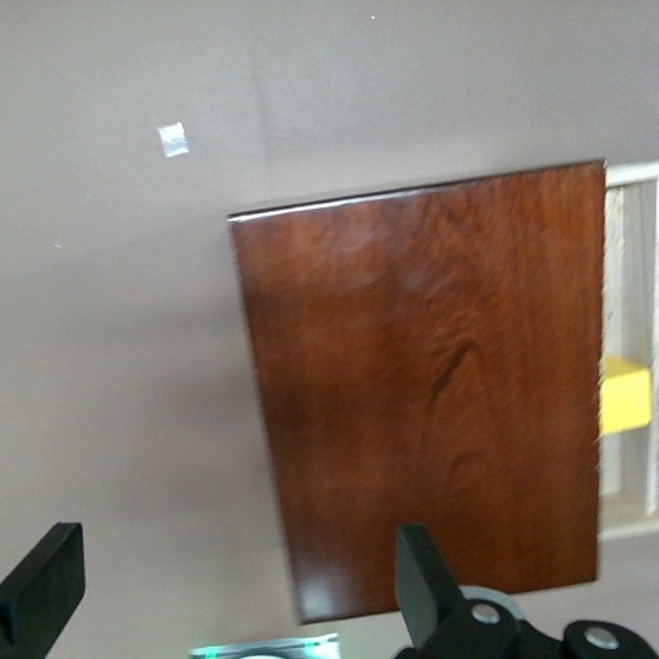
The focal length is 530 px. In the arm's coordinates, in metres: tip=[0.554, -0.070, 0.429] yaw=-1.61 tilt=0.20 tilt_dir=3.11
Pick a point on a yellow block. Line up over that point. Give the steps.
Yellow block: at (625, 390)
Going straight down, the gripper lands at: (259, 334)
Offset right in the picture: about 0.301 m
Offset up in the picture: about -0.066 m
Picture right, in the arm's axes = (cos(yaw), sin(yaw)) = (cos(-1.61), sin(-1.61)) = (-0.039, -0.999)
Picture up, in the arm's axes = (-sin(yaw), cos(yaw)) = (0.999, -0.039)
Move = offset right * picture right + offset up * picture up = 0.301 * (-0.039, -0.999) + (-0.066) * (0.999, -0.039) = (-0.078, -0.298) m
Target = tip + move = (0.554, -0.070) + (-0.078, -0.298) = (0.476, -0.368) m
Distance to move = sqrt((-0.078)^2 + (-0.298)^2) = 0.308 m
Lined up to begin with (within 0.02 m)? 0.308 >= 0.02, so no
